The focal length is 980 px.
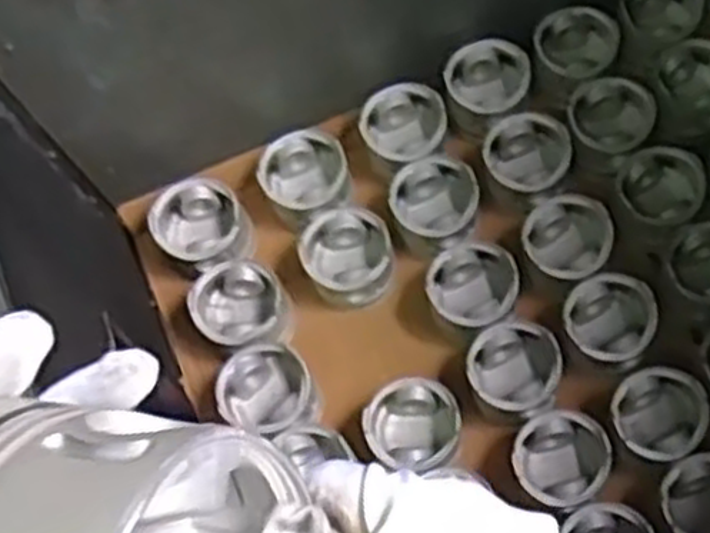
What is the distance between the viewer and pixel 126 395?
0.349m

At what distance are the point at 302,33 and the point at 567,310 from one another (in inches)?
16.89

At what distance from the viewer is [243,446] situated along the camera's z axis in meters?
0.299

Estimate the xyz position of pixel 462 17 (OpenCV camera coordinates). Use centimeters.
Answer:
(12.8, -29.3, 116.4)

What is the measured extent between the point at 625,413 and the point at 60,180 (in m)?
0.650

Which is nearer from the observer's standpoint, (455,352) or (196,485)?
(196,485)

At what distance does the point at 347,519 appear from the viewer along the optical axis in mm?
315

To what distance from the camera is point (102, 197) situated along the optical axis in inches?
46.87

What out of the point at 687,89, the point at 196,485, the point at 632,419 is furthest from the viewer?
the point at 687,89

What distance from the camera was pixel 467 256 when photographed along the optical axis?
44.31 inches

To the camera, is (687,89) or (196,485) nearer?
(196,485)

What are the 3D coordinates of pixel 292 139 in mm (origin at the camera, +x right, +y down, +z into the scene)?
(-72, -150, 1191)

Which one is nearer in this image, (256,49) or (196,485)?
(196,485)

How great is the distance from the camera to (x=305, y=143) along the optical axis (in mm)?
1191

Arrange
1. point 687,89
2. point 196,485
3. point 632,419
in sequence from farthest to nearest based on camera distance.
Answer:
1. point 687,89
2. point 632,419
3. point 196,485

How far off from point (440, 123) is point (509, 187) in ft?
0.405

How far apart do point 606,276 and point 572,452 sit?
0.661 ft

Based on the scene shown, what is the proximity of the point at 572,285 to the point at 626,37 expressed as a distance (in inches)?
13.02

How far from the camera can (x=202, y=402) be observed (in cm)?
118.5

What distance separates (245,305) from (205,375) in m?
0.095

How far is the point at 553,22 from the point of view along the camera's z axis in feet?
3.885

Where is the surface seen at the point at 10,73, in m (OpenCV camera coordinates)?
(-0.324, -0.182, 0.997)

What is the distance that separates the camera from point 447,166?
1149 mm
